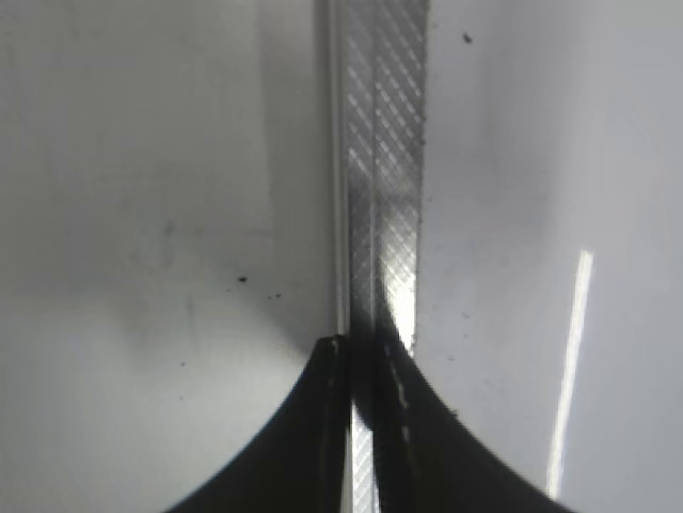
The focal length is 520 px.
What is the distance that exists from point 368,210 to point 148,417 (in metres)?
0.070

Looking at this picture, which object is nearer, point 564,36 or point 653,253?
point 564,36

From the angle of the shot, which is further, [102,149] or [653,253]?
[653,253]

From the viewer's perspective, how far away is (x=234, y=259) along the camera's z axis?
0.113 meters

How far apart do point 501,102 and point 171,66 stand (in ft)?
0.217

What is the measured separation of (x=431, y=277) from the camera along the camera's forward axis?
123mm

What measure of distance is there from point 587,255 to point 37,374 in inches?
5.07

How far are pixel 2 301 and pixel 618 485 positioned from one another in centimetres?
17.5

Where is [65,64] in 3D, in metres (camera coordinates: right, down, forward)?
(-0.049, -0.031, 0.094)

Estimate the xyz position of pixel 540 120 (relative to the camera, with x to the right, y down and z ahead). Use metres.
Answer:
(0.043, -0.026, 0.114)

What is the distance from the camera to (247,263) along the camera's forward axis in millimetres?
114

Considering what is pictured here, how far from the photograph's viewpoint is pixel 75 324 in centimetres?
11.2

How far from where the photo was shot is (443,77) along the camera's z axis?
0.106 m

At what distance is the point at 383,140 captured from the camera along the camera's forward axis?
0.107m

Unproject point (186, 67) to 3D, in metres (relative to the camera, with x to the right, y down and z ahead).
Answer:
(-0.029, -0.032, 0.098)

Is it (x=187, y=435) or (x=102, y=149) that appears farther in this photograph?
(x=187, y=435)

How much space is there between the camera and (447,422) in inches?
3.27

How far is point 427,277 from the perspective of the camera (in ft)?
0.401

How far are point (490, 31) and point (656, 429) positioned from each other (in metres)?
0.128

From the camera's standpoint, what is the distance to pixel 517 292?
129 millimetres

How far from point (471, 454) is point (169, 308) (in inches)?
2.77
